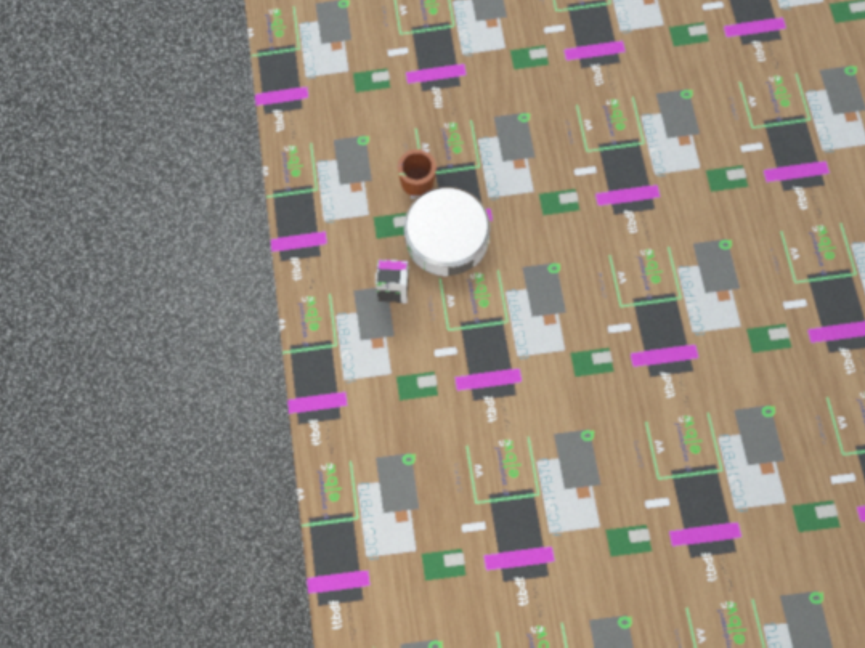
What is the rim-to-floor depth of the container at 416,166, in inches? approx. 1.3 inches
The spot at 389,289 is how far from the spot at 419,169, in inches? approx. 6.0 inches
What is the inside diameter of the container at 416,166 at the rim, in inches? approx. 1.2 inches
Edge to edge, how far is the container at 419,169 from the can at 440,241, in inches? approx. 0.3 inches
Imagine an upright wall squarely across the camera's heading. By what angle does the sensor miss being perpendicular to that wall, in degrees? approx. 17 degrees
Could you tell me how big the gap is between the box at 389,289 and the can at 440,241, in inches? approx. 0.7 inches
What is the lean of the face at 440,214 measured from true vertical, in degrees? approx. 90 degrees
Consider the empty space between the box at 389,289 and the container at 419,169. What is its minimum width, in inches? approx. 3.6 inches
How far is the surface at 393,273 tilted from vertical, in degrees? approx. 90 degrees
